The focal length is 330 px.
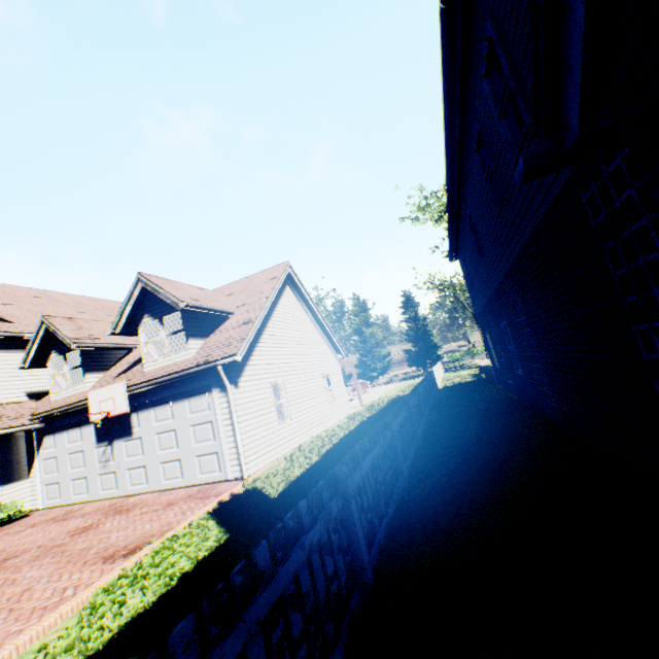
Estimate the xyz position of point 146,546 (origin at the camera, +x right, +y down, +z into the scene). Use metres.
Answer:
(-3.38, 4.01, 6.09)

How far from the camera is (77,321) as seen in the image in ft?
43.9

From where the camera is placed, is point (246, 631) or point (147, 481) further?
point (147, 481)

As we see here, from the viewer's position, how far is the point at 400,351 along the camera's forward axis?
2598 inches

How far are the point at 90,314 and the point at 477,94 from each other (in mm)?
21428

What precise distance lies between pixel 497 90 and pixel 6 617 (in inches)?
427

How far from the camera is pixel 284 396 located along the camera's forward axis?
1260 centimetres

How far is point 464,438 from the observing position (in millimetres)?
7520

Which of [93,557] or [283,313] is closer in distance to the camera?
[93,557]

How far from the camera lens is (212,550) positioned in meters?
5.13

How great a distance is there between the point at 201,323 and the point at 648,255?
1130cm

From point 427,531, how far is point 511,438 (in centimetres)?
421

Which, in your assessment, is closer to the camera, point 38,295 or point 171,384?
point 171,384

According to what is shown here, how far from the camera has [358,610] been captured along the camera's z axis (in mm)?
2838

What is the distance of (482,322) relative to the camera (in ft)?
48.9

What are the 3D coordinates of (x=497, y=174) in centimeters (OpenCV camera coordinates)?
(302, -278, 591)

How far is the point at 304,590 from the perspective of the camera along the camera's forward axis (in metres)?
2.27

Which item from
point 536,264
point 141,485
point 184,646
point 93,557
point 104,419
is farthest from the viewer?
point 104,419

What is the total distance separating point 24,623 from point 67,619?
675 mm

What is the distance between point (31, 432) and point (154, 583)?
12.3m

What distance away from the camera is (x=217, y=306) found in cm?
1188

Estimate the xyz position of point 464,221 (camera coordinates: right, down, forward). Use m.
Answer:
(4.65, -3.70, 11.32)

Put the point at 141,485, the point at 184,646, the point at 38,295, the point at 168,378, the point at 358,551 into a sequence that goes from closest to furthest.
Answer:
1. the point at 184,646
2. the point at 358,551
3. the point at 168,378
4. the point at 141,485
5. the point at 38,295
